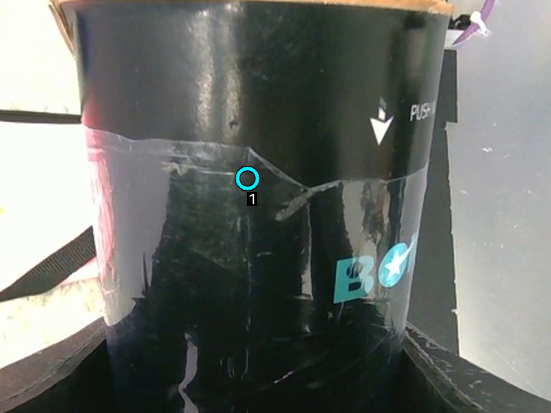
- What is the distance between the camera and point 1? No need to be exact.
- 68 mm
